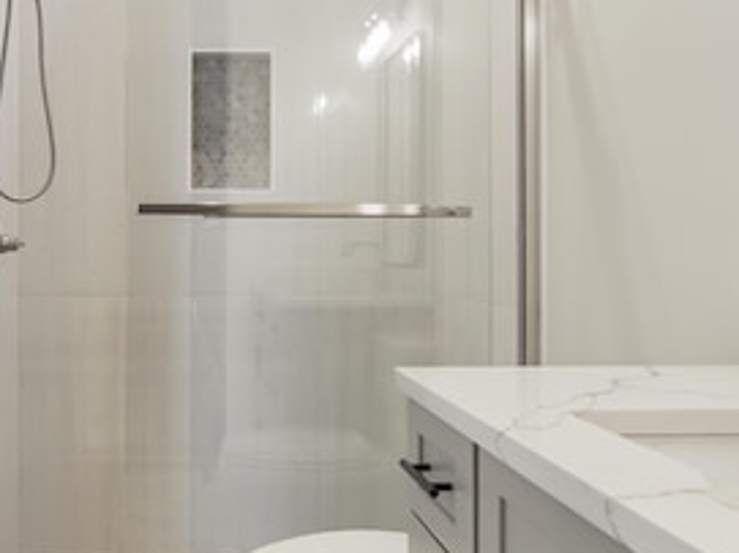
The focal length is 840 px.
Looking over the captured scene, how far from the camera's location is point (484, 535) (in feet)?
3.37

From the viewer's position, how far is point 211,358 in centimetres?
233

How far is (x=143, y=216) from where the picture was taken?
2.29 meters

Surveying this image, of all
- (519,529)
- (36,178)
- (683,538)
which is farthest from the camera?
(36,178)

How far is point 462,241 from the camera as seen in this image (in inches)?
92.7

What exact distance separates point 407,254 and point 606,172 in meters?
0.58

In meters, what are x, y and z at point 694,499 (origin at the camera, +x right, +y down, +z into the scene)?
(0.24, 0.17, 0.71)

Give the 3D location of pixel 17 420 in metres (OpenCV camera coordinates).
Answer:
(-0.99, 0.41, 2.25)

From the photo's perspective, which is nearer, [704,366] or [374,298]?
[704,366]

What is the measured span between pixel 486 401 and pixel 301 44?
1475 millimetres

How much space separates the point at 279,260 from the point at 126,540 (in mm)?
878

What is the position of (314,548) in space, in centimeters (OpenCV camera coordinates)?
(-12, 56, 176)

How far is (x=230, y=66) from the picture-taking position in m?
2.28

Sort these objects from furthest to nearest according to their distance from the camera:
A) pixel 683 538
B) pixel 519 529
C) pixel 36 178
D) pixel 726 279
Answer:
pixel 36 178 → pixel 726 279 → pixel 519 529 → pixel 683 538

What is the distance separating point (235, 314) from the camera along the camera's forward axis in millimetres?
2327

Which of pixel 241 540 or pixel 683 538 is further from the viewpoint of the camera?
pixel 241 540

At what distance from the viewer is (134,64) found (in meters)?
2.26

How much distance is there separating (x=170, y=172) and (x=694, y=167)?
51.3 inches

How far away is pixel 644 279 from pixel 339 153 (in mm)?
861

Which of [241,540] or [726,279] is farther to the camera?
[241,540]

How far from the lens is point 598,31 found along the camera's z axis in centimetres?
202

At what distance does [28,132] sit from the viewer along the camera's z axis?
2.22 metres

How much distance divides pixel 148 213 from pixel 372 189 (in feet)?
2.05
